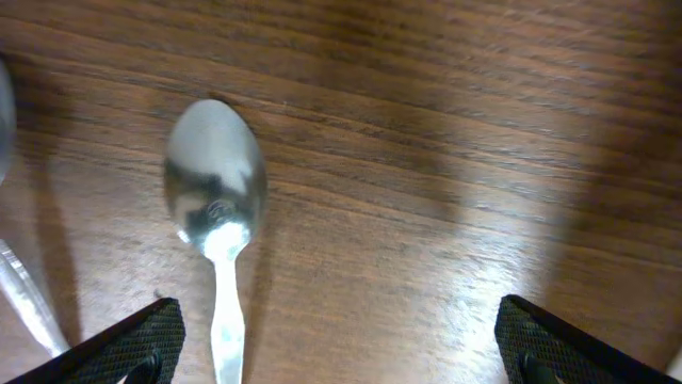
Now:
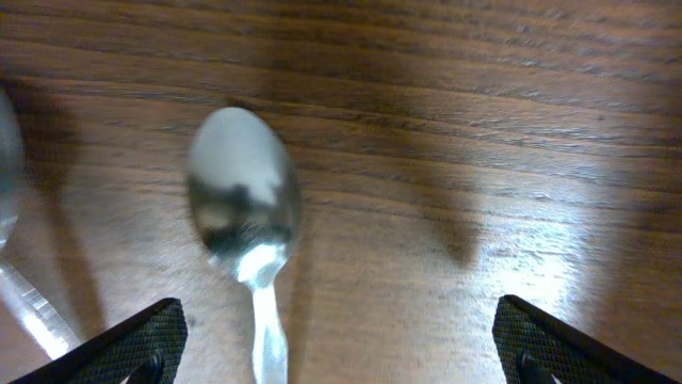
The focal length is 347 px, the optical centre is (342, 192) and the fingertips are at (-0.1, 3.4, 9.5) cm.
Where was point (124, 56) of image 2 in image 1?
[120, 44]
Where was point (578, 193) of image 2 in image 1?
[514, 206]
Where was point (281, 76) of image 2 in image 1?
[259, 77]
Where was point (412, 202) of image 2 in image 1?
[368, 200]
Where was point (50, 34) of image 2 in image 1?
[53, 18]
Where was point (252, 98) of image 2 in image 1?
[231, 94]
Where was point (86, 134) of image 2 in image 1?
[78, 111]
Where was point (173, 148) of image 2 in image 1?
[155, 132]
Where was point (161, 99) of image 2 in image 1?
[149, 87]
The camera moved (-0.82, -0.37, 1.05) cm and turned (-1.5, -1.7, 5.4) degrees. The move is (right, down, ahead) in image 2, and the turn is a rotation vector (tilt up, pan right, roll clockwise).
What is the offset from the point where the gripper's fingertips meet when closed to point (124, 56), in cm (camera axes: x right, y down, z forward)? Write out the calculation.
Match in image 1: (120, 44)
Lens distortion: small
With the camera's turn undone = (120, 44) rotated by (1.5, 1.7, -5.4) degrees = (119, 57)
Parallax in x = 119 - 124 = -5 px, too small to triangulate
Depth by eye ≈ 8.0 cm
Right of the camera = (x - centre x) × depth / focal length = (124 - 342) × 8.0 / 347 = -5.0 cm
Down from the camera = (y - centre y) × depth / focal length = (56 - 192) × 8.0 / 347 = -3.1 cm
Offset = (right, down, depth) - fingertips = (-5.0, -3.1, 8.0) - (-0.1, 3.4, 9.5) = (-4.9, -6.5, -1.5) cm
Between the fingers? no
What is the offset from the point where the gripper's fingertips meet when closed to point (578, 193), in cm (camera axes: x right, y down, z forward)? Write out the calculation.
Match in image 1: (514, 206)
Lens distortion: small
With the camera's turn undone = (514, 206) rotated by (1.5, 1.7, -5.4) degrees = (527, 180)
Parallax in x = 527 - 578 = -51 px
Pixels from centre = 527 - 342 = 185 px
Depth = (focal length × move right - pixels from centre × move ahead) / parallax = (347 × (-0.82) - 185 × 1.05) / (-51) = (-284.54 - 194.25) / (-51) = -478.79 / (-51) = 9.4 cm
Right of the camera = (x - centre x) × depth / focal length = (578 - 342) × 9.4 / 347 = 6.4 cm
Down from the camera = (y - centre y) × depth / focal length = (193 - 192) × 9.4 / 347 = 0.0 cm
Offset = (right, down, depth) - fingertips = (6.4, 0.0, 9.4) - (-0.1, 3.4, 9.5) = (6.5, -3.4, -0.1) cm
Between the fingers? no
